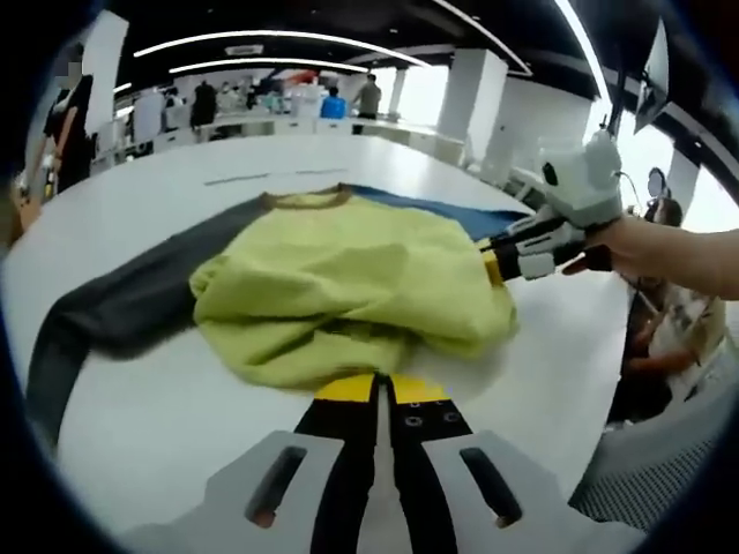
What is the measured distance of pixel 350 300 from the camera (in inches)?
5.71

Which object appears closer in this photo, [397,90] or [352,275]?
[352,275]

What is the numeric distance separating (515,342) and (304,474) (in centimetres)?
18.4

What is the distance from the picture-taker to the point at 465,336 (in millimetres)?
141

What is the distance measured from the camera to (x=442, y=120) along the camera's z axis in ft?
12.014

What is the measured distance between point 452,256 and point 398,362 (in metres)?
0.092

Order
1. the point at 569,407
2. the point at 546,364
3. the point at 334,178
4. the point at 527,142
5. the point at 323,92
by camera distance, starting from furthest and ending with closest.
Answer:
the point at 527,142 → the point at 323,92 → the point at 334,178 → the point at 546,364 → the point at 569,407

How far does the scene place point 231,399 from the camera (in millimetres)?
103

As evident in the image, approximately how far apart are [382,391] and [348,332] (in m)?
0.042

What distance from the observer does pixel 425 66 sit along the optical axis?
3752 millimetres

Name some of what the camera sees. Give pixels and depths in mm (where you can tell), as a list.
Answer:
- white table (151, 450)
- yellow garment (346, 290): 152 mm

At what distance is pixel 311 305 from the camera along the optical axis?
0.463 ft

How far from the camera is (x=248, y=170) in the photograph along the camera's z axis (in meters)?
0.411

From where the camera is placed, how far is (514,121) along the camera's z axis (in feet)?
11.074

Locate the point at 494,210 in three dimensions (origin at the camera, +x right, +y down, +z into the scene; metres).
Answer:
(0.213, -0.116, 0.411)

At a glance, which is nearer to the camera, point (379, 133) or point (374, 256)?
point (374, 256)

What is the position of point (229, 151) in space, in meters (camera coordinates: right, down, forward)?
(-0.435, -0.350, 0.546)

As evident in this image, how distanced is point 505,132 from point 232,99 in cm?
569.4
